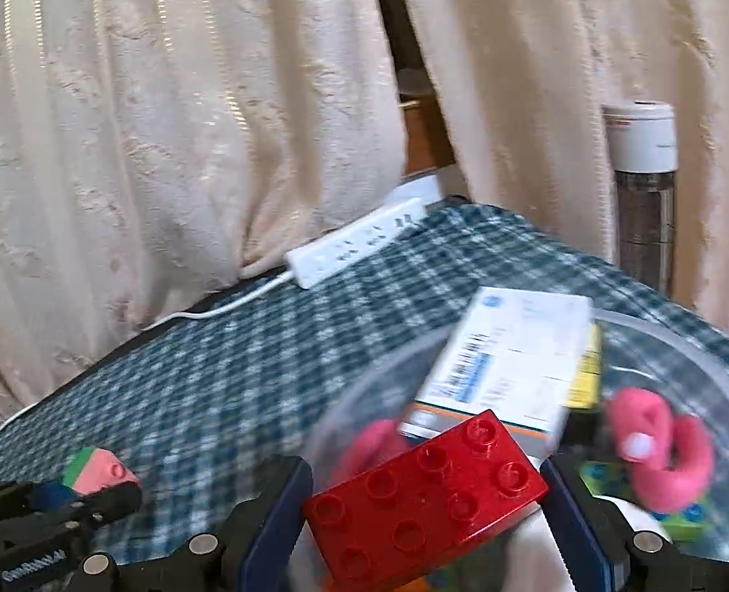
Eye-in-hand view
The camera depth at the red brick at pixel (427, 507) is 3.6 inches.
The segment joining the red brick at pixel (427, 507) and point (532, 118) has a length of 20.5 inches.
Seen from the camera, point (296, 259) lies at a depth of 18.3 inches.
Of point (497, 411) and point (532, 118), the one farther from the camera is point (532, 118).
